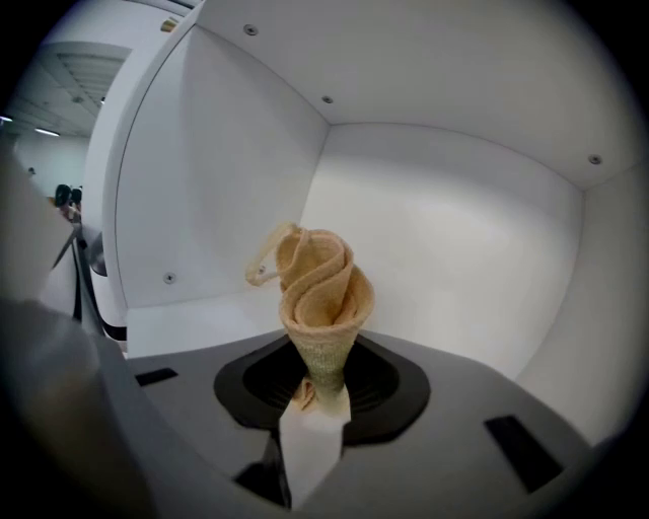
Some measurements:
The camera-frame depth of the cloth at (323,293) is 8.3 centimeters.
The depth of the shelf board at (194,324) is 13.5 centimeters.
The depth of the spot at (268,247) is 23.4 centimeters.
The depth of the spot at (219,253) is 17.4 centimeters.
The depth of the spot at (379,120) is 16.6 centimeters.
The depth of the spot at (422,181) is 15.3 centimeters.
